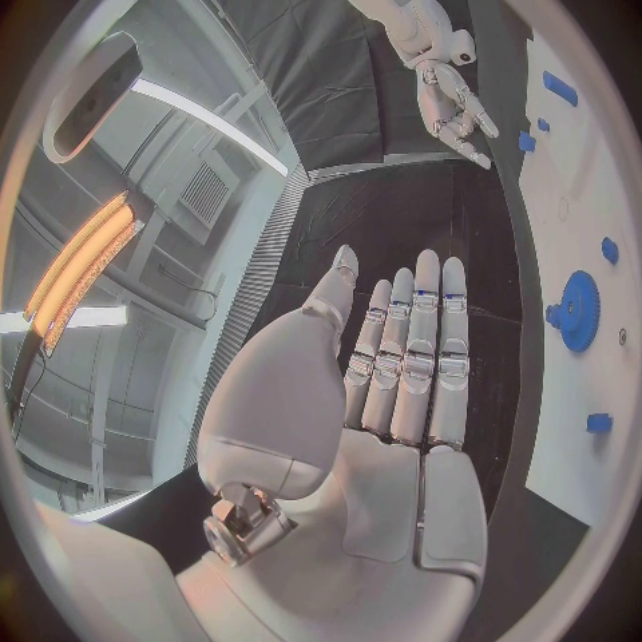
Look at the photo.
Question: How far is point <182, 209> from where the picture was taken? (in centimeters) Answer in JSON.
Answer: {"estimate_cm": 157.8}

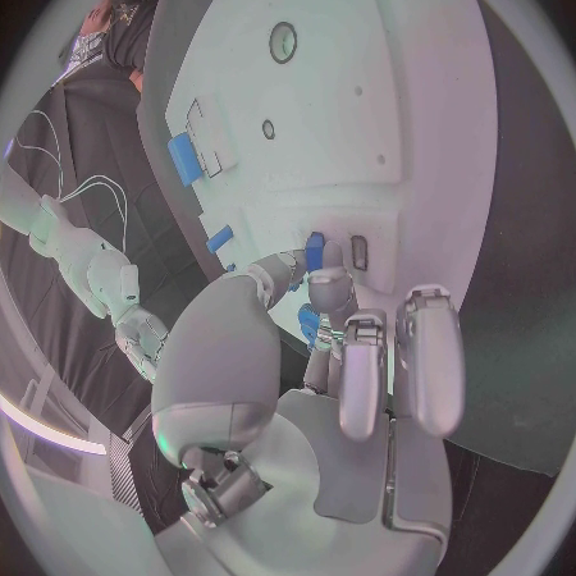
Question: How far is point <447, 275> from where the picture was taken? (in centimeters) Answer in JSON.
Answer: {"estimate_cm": 8.1}

